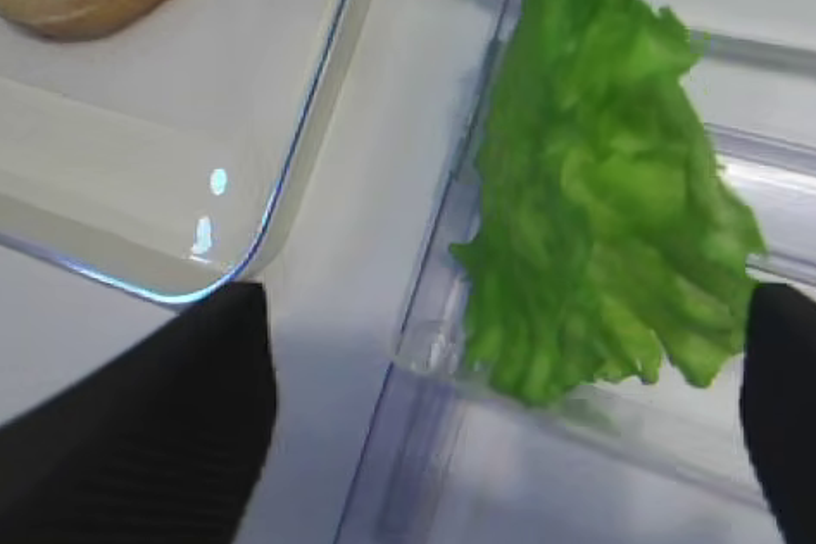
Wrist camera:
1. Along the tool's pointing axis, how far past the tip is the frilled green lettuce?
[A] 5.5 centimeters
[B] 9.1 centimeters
A
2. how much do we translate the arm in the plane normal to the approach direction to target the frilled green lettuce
right 1.7 centimeters and up 1.2 centimeters
